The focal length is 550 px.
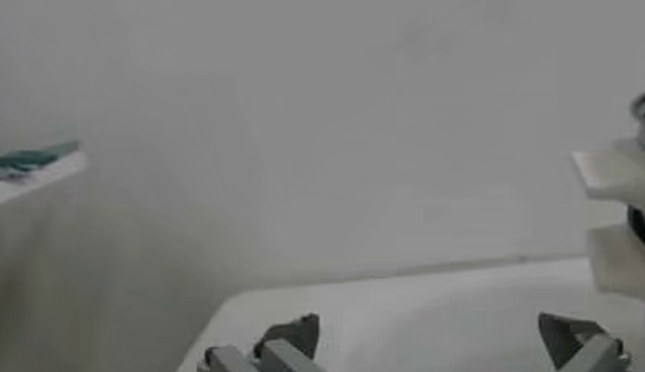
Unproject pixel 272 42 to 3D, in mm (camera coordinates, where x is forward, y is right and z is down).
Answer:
(610, -52, -155)

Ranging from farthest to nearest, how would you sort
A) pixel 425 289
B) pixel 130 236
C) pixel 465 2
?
pixel 130 236 > pixel 425 289 > pixel 465 2

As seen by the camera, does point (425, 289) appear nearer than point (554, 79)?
No

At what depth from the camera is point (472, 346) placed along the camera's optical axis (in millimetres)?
485

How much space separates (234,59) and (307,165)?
0.142m

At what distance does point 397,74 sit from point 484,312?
268mm

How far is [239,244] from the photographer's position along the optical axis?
69.4 centimetres

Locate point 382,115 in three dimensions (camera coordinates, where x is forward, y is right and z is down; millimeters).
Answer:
(609, 68, -78)

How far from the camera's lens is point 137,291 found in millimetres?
741

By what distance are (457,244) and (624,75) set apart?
0.262m

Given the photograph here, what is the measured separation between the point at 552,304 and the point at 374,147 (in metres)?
0.256

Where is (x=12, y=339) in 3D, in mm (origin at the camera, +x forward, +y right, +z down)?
(801, -415, 208)

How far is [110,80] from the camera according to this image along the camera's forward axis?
2.167 feet

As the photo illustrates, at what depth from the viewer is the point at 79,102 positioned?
67.6 centimetres

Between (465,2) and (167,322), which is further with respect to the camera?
(167,322)

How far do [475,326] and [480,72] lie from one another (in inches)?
10.42

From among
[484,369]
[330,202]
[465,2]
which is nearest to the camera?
[484,369]

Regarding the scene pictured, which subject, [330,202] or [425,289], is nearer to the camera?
[425,289]

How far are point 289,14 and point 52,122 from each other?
0.314 meters

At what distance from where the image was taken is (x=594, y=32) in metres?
0.536

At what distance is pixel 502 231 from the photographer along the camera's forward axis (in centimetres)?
62.0

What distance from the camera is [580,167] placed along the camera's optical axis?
300 mm

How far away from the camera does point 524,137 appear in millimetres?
583
